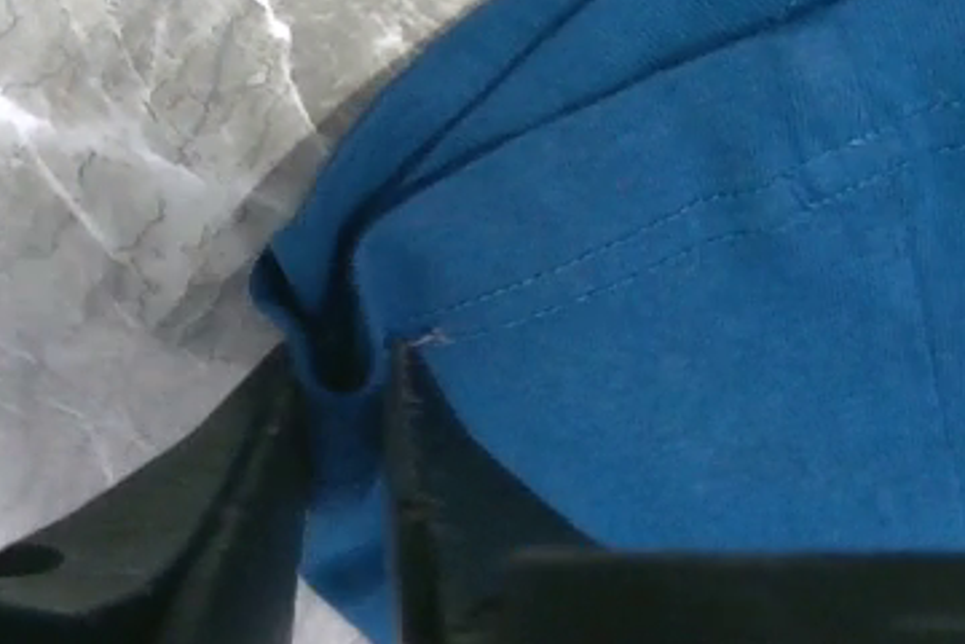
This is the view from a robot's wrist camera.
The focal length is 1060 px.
To line up with the blue cloth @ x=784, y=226, the gripper must shift right.
Depth-wise, along the approach, the blue cloth lies in front of the fingers by 0.9 cm.
